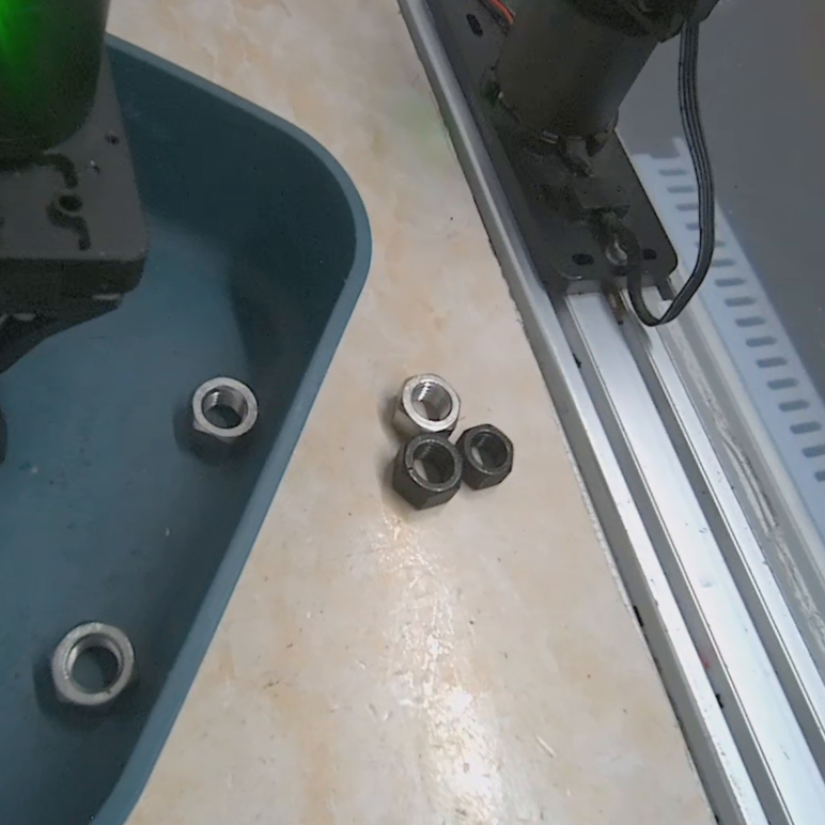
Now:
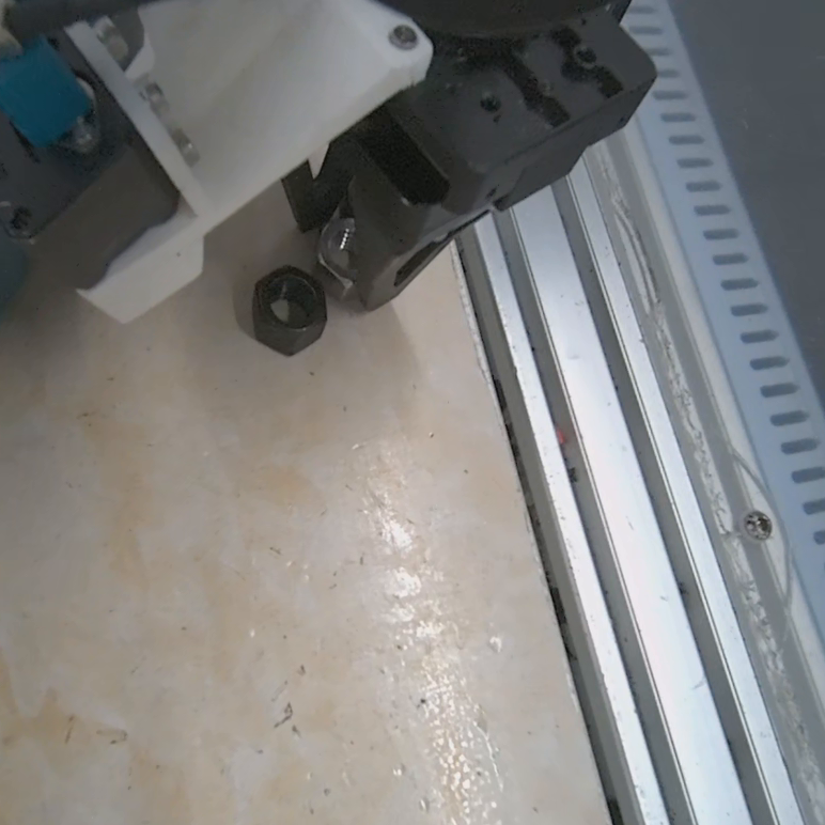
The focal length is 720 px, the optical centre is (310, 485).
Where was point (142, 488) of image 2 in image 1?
[331, 757]
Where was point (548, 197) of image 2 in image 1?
[659, 428]
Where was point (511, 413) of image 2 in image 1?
[656, 645]
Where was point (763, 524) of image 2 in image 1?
out of view
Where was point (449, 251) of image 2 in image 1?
[577, 485]
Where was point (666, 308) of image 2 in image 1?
[781, 529]
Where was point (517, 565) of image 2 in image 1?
[688, 808]
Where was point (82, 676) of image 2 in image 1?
out of view
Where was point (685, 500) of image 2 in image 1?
out of view
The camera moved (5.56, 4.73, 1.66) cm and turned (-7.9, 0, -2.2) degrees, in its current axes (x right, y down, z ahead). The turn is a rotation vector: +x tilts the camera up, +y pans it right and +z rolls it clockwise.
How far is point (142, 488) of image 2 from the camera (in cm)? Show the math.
Same point in image 1: (331, 757)
Lens distortion: small, but non-square pixels can throw off triangulation
Depth by eye ≈ 22.1 cm
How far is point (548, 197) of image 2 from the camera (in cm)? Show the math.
Same point in image 1: (659, 428)
Lens distortion: small, but non-square pixels can throw off triangulation
Depth by eye ≈ 28.4 cm
